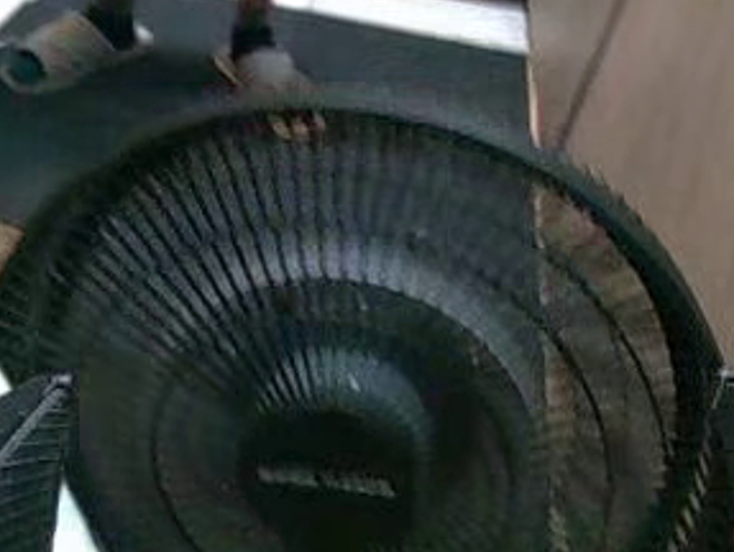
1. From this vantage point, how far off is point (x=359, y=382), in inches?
17.7 inches
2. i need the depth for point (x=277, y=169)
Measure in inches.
16.7 inches
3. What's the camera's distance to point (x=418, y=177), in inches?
16.4 inches
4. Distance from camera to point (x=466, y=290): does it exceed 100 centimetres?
no
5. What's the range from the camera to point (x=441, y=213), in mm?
423 millimetres
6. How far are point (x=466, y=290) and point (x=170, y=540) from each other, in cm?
19.6 centimetres
